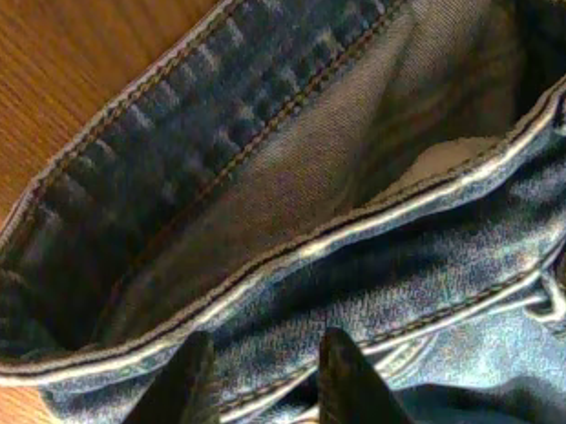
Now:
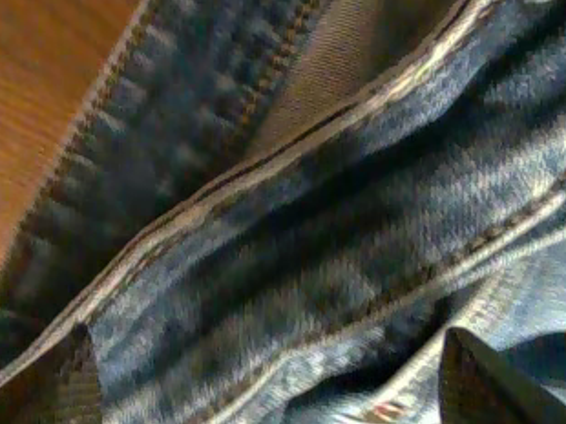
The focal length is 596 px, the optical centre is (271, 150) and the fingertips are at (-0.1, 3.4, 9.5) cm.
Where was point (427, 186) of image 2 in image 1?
[466, 246]
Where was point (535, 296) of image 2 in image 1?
[436, 350]
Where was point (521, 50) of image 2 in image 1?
[538, 163]
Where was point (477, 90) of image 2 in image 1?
[507, 184]
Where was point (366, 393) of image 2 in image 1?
[301, 409]
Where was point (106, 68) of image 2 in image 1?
[153, 69]
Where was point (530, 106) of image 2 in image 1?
[535, 204]
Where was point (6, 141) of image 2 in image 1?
[35, 106]
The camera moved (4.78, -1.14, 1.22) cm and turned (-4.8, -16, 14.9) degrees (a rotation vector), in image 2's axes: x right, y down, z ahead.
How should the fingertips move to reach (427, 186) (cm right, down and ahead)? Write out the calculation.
Match in image 1: (466, 246)
Lens distortion: small
Without the rotation = (466, 246) rotated by (4.8, 16, -14.9) degrees = (686, 122)
Shift in x = 686 - 427 = 259 px
Pixels from centre = 686 - 271 = 415 px
Depth = (focal length * move right - pixels from centre * move ahead) / shift = (596 * 4.78 - 415 * 1.22) / 259 = (2848.88 - 506.3) / 259 = 2342.58 / 259 = 9.0 cm
Right of the camera = (x - centre x) * depth / focal length = (427 - 271) * 9.0 / 596 = 2.4 cm
Down from the camera = (y - centre y) * depth / focal length = (186 - 150) * 9.0 / 596 = 0.5 cm
From the fingertips = (right, down, depth) - fingertips = (2.4, 0.5, 9.0) - (-0.1, 3.4, 9.5) = (2.5, -2.9, -0.5) cm
Is that point where the fingertips would close? no
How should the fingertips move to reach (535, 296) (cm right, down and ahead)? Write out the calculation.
Match in image 1: (436, 350)
Lens distortion: small
Without the rotation = (436, 350) rotated by (4.8, 16, -14.9) degrees = (675, 242)
Shift in x = 675 - 535 = 140 px
Pixels from centre = 675 - 271 = 404 px
Depth = (focal length * move right - pixels from centre * move ahead) / shift = (596 * 4.78 - 404 * 1.22) / 140 = (2848.88 - 492.88) / 140 = 2356 / 140 = 16.8 cm
Right of the camera = (x - centre x) * depth / focal length = (535 - 271) * 16.8 / 596 = 7.4 cm
Down from the camera = (y - centre y) * depth / focal length = (296 - 150) * 16.8 / 596 = 4.1 cm
From the fingertips = (right, down, depth) - fingertips = (7.4, 4.1, 16.8) - (-0.1, 3.4, 9.5) = (7.5, 0.7, 7.3) cm
Is that point where the fingertips would close? no
